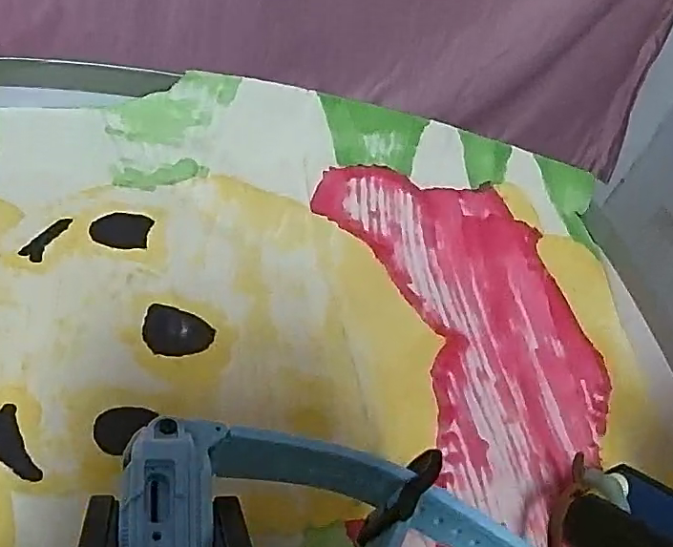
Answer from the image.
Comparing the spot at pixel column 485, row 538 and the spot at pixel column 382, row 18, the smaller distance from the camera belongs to the spot at pixel column 485, row 538.
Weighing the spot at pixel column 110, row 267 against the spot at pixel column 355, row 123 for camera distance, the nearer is the spot at pixel column 110, row 267.
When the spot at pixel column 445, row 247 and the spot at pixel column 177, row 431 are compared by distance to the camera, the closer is the spot at pixel column 177, row 431.
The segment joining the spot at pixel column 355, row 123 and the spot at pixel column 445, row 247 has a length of sixty-eight millimetres.
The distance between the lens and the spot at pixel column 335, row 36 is eight hundred fifty-six millimetres.
